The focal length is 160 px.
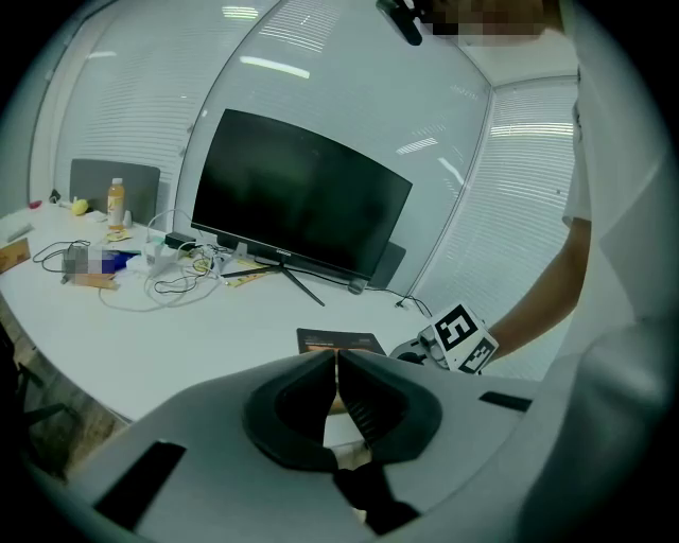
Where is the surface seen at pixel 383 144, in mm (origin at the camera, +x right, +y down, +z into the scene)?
(188, -522, 543)

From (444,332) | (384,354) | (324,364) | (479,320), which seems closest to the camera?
(324,364)

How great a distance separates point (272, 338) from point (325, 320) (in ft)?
0.54

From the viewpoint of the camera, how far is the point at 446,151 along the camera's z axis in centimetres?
59.9

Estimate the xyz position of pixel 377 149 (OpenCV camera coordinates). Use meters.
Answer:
(0.160, -0.498, 0.546)

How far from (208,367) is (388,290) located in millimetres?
844

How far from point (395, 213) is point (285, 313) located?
0.45 m

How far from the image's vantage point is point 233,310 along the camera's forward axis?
32.9cm

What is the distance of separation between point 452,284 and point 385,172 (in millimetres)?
636

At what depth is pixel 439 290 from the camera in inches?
30.34

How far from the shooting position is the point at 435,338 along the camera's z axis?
20.3 centimetres

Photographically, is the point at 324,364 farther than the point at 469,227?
No

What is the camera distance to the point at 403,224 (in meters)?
0.72

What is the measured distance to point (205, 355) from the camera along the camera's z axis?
208 mm

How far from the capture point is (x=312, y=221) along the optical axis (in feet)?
1.47

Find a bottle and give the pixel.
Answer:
(115, 198)

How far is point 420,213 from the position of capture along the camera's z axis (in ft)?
2.36

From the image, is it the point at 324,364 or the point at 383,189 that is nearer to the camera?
the point at 324,364

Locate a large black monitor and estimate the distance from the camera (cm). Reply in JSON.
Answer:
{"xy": [297, 197], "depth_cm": 41.3}
